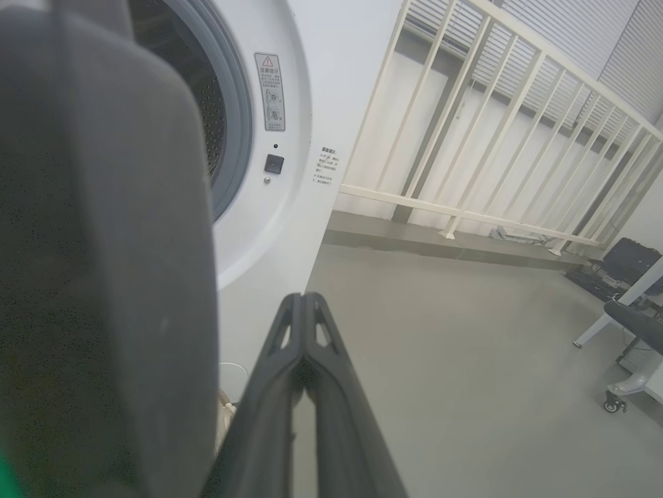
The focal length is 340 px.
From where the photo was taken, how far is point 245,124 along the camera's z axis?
0.404 m

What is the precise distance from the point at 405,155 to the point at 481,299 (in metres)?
0.733

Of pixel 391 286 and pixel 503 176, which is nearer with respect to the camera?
pixel 391 286

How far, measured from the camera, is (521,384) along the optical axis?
1027 mm

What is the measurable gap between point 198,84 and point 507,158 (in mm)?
1779

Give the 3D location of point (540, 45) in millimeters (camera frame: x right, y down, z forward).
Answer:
(829, -808, 1393)

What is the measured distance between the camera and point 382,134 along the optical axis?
153.4 cm

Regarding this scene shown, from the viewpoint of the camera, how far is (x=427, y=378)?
907mm

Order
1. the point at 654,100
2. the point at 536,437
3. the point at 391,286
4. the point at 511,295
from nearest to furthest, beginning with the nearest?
1. the point at 536,437
2. the point at 391,286
3. the point at 511,295
4. the point at 654,100

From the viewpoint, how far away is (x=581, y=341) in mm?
1379

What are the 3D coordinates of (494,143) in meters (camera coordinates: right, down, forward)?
(0.777, -0.500, 1.673)

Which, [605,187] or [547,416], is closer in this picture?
[547,416]

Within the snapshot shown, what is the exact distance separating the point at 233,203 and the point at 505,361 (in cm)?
105.0

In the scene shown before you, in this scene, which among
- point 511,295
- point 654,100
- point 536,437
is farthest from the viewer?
point 654,100

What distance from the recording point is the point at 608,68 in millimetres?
1872

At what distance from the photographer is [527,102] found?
165.2cm

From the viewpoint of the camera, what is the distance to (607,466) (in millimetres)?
828

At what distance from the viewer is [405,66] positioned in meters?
1.422

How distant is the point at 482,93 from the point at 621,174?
145.4 cm

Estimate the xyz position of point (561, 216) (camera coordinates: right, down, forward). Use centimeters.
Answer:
(147.3, -20.8, 223.6)

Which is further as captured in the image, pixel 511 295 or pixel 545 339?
pixel 511 295

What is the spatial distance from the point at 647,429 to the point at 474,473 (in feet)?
2.527

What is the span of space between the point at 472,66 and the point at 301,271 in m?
1.346
